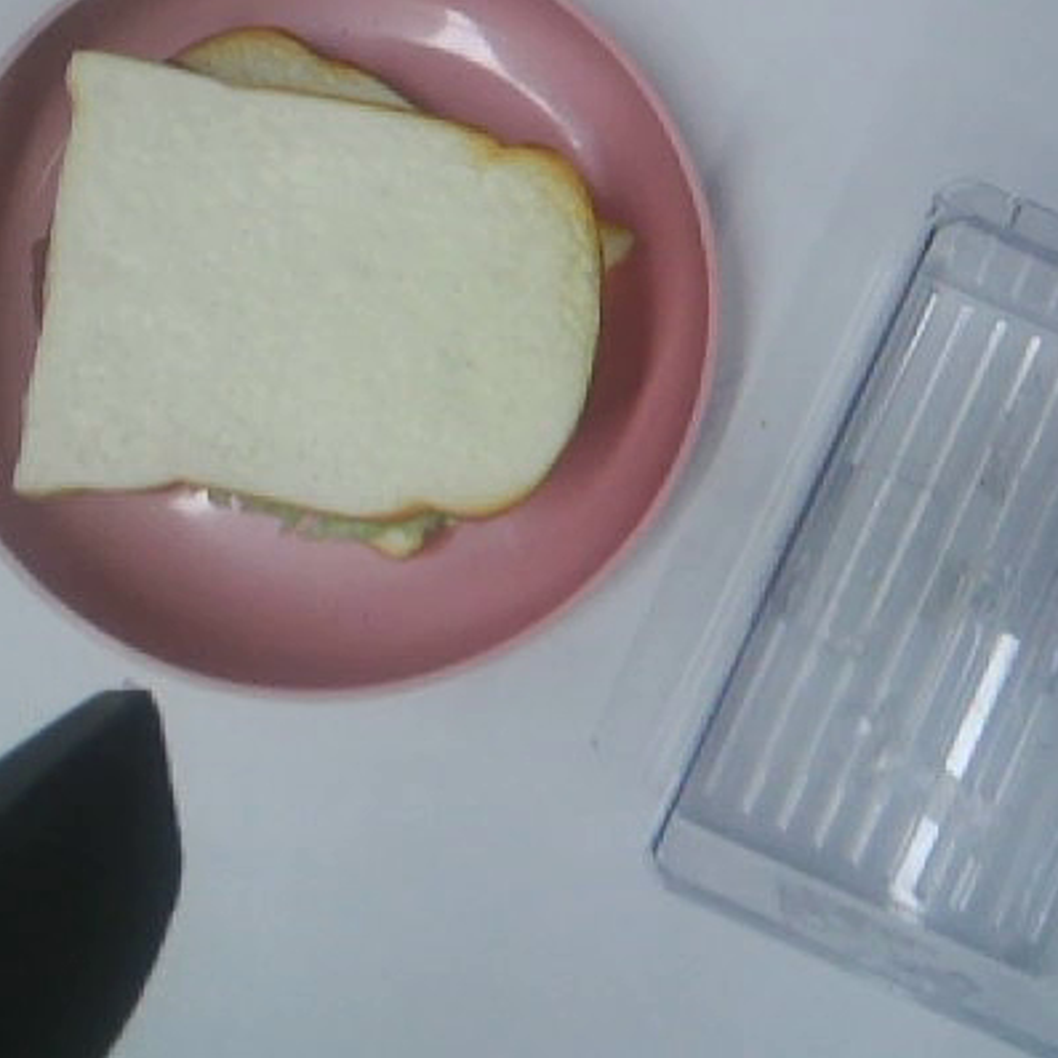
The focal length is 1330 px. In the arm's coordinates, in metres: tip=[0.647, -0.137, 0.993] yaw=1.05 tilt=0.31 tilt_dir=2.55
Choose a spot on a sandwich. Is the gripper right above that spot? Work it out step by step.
Sandwich: at (310, 305)
Where the gripper would land: (616, 481)
Error right in the image ~ -0.076 m
Error up in the image ~ 0.046 m
Image right, in the arm's axes = (cos(yaw), sin(yaw)) = (cos(1.05), sin(1.05)) = (0.498, 0.867)
Image up, in the arm's axes = (-sin(yaw), cos(yaw)) = (-0.867, 0.498)
Move = error right * image right + error up * image up = -0.076 * (0.498, 0.867) + 0.046 * (-0.867, 0.498) = (-0.078, -0.043) m
New position = tip + move = (0.647, -0.137) + (-0.078, -0.043) = (0.569, -0.180) m
Distance to move = sqrt((-0.078)**2 + (-0.043)**2) = 0.089 m
Lined up (within 0.02 m)? 0.089 >= 0.02, so no
